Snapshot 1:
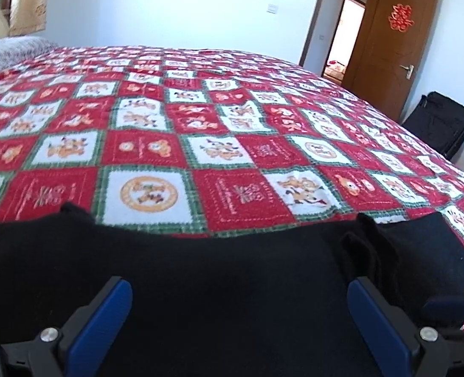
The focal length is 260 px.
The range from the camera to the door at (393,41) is 202.1 centimeters.
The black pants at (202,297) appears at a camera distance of 14.1 centimeters.
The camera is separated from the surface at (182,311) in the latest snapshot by 13.3 centimeters.
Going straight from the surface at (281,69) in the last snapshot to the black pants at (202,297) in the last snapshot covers 117.3 centimeters.
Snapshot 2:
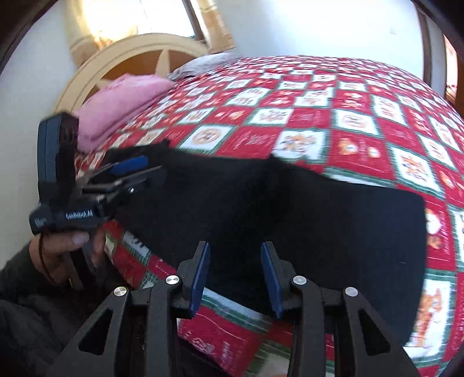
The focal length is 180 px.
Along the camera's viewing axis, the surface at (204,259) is 9.9 centimeters out.
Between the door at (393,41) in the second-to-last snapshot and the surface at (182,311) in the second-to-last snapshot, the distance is 303.3 centimeters.
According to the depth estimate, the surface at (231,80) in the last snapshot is 59.5 centimeters from the camera.
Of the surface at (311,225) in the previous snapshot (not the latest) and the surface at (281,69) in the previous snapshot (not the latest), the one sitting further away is the surface at (281,69) in the previous snapshot (not the latest).
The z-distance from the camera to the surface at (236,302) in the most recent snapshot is 14.4 centimeters.
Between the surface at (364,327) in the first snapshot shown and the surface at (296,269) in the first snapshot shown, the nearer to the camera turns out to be the surface at (364,327) in the first snapshot shown.
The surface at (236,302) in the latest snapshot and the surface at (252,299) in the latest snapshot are 1.7 centimeters apart.
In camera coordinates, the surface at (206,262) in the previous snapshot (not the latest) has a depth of 15.8 centimeters.
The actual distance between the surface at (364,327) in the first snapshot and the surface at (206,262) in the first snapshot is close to 10.2 centimeters.
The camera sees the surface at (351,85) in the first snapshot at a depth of 273.5 centimeters.
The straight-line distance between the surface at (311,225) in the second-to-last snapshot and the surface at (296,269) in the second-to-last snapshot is 5.3 centimeters.
